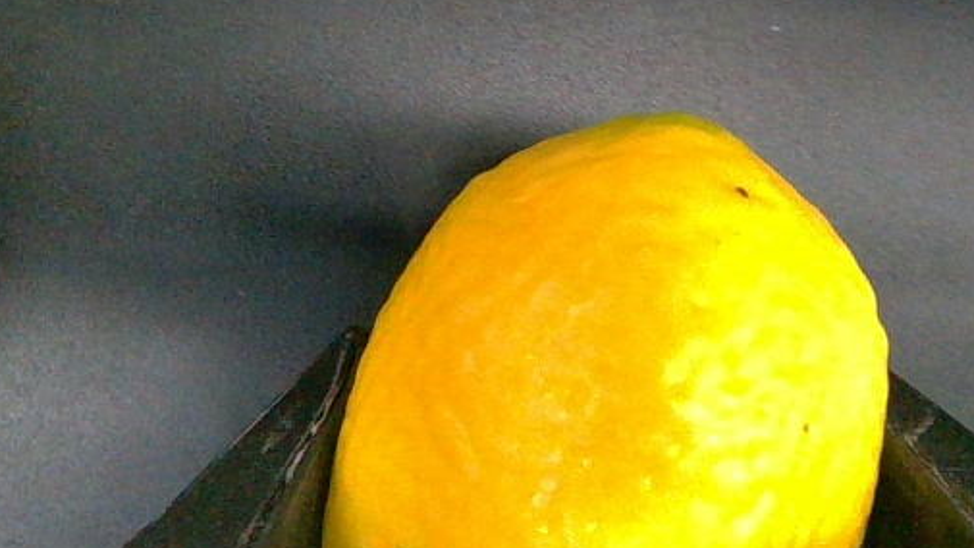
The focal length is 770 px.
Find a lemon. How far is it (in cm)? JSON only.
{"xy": [602, 406], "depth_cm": 6.2}
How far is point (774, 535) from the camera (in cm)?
6.3
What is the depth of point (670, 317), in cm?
6.4
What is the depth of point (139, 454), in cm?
11.8
